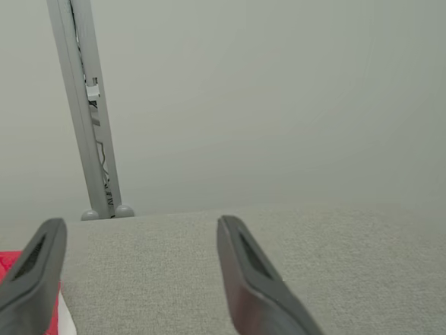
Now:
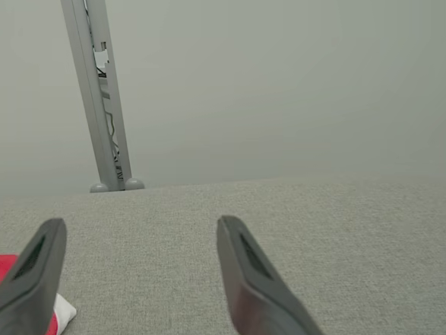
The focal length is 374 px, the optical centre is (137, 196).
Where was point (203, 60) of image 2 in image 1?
[189, 94]
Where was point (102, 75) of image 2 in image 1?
[92, 103]
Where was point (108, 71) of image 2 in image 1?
[98, 100]
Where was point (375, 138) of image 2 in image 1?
[353, 167]
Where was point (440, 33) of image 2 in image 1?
[408, 69]
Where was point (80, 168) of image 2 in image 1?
[72, 195]
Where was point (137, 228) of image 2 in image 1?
[126, 255]
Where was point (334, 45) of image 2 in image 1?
[311, 80]
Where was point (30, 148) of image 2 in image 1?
[23, 176]
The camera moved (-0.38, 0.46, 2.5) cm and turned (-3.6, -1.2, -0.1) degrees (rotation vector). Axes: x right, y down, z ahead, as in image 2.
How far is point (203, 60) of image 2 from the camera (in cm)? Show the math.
Match in image 1: (189, 94)
Lens distortion: small
Corrected for the turn = (189, 94) rotated by (3.6, 1.2, 0.1) degrees = (198, 68)
Shift in y = 68 - 60 = 8 px, too small to triangulate
Estimated depth ≈ 62.5 cm
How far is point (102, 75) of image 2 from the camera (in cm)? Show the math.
Match in image 1: (92, 103)
Lens distortion: small
Corrected for the turn = (92, 103) rotated by (3.6, 1.2, 0.1) degrees = (99, 78)
Shift in x = 99 - 102 = -3 px, too small to triangulate
Estimated depth ≈ 65.4 cm
